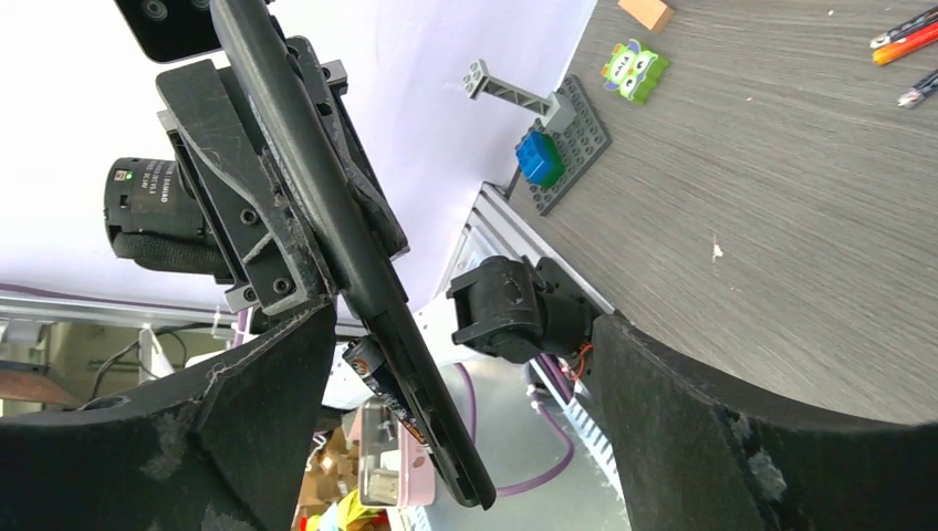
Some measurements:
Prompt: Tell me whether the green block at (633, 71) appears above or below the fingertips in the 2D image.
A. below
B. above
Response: B

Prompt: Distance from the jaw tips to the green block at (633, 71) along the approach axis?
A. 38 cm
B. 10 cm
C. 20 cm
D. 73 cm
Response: A

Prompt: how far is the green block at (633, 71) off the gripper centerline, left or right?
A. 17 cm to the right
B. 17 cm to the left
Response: A

